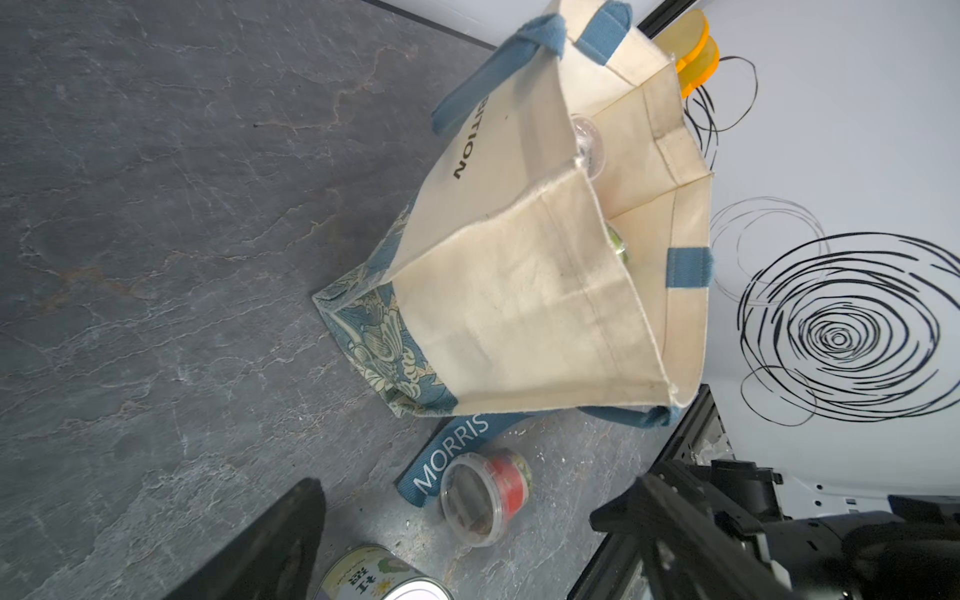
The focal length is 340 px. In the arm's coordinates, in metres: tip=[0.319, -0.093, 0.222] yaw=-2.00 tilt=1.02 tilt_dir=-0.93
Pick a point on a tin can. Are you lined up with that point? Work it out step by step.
Tin can: pixel (368, 576)
Going straight down, the gripper lands at: (301, 463)
Gap right in the picture ~ 0.043 m
Gap up in the picture ~ -0.064 m
Picture right, in the arm's axes = (cos(yaw), sin(yaw)) = (cos(-2.00), sin(-2.00)) = (-0.416, -0.909)
Picture up, in the arm's axes = (-sin(yaw), cos(yaw)) = (0.909, -0.416)
Move = gap right * picture right + gap up * picture up = 0.043 * (-0.416, -0.909) + (-0.064) * (0.909, -0.416) = (-0.076, -0.012) m
Goal = tip + move = (0.319, -0.093) + (-0.076, -0.012) = (0.243, -0.105) m
Length of the move = sqrt((-0.076)**2 + (-0.012)**2) = 0.077 m
Lined up (within 0.02 m)? 0.077 >= 0.02, so no
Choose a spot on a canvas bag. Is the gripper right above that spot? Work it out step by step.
Canvas bag: pixel (495, 311)
Going straight down, the gripper lands at: (301, 463)
Gap right in the picture ~ 0.054 m
Gap up in the picture ~ 0.079 m
Picture right, in the arm's axes = (cos(yaw), sin(yaw)) = (cos(-2.00), sin(-2.00)) = (-0.416, -0.909)
Picture up, in the arm's axes = (-sin(yaw), cos(yaw)) = (0.909, -0.416)
Move = gap right * picture right + gap up * picture up = 0.054 * (-0.416, -0.909) + 0.079 * (0.909, -0.416) = (0.049, -0.082) m
Goal = tip + move = (0.319, -0.093) + (0.049, -0.082) = (0.368, -0.175) m
Length of the move = sqrt(0.049**2 + (-0.082)**2) = 0.096 m
Lined up (within 0.02 m)? 0.096 >= 0.02, so no
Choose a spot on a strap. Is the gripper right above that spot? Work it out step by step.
Strap: pixel (545, 30)
Going straight down, the gripper lands at: (301, 463)
Gap right in the picture ~ 0.030 m
Gap up in the picture ~ 0.195 m
Picture right, in the arm's axes = (cos(yaw), sin(yaw)) = (cos(-2.00), sin(-2.00)) = (-0.416, -0.909)
Picture up, in the arm's axes = (-sin(yaw), cos(yaw)) = (0.909, -0.416)
Move = gap right * picture right + gap up * picture up = 0.030 * (-0.416, -0.909) + 0.195 * (0.909, -0.416) = (0.165, -0.108) m
Goal = tip + move = (0.319, -0.093) + (0.165, -0.108) = (0.484, -0.201) m
Length of the move = sqrt(0.165**2 + (-0.108)**2) = 0.197 m
Lined up (within 0.02 m)? 0.197 >= 0.02, so no
